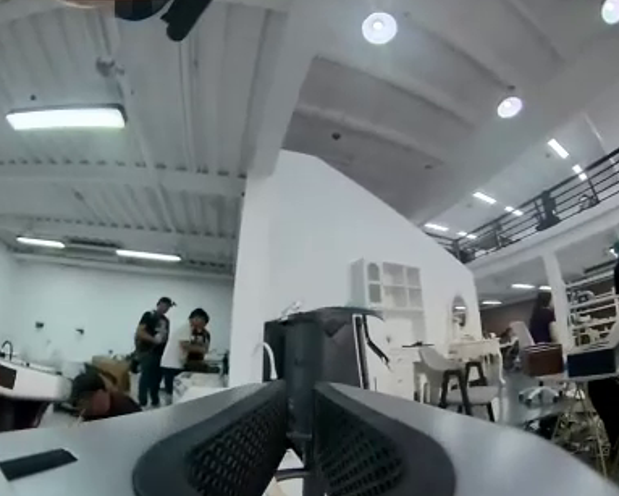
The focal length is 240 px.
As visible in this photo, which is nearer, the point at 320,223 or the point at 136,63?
the point at 136,63

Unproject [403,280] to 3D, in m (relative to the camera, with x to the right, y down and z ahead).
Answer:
(1.269, 0.429, 3.170)

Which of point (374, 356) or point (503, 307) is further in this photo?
point (503, 307)

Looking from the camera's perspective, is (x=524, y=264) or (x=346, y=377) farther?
(x=524, y=264)

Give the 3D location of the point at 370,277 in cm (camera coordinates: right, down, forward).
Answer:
(76.8, 36.0, 298.4)

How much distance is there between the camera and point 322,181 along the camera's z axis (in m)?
3.54

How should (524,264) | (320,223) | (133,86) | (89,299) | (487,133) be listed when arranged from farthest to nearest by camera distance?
(487,133)
(524,264)
(89,299)
(320,223)
(133,86)

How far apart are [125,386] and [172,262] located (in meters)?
2.45

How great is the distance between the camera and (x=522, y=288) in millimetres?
5243

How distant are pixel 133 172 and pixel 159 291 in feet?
9.11

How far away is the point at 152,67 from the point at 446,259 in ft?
14.86

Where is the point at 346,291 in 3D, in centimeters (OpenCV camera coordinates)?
(46.7, 54.4, 299.6)

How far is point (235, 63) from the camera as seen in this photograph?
1441 mm

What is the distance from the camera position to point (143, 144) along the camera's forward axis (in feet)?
6.28

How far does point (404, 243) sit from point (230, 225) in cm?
268.6

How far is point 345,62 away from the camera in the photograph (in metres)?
4.30

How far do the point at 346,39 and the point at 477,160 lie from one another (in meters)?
4.58

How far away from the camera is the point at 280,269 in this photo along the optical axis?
271.5 centimetres

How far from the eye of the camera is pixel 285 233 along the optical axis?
2.91 meters

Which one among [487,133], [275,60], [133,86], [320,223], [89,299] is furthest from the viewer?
[487,133]

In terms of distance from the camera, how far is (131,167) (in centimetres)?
224.8

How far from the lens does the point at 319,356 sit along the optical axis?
4.591 ft

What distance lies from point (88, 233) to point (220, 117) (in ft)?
11.14
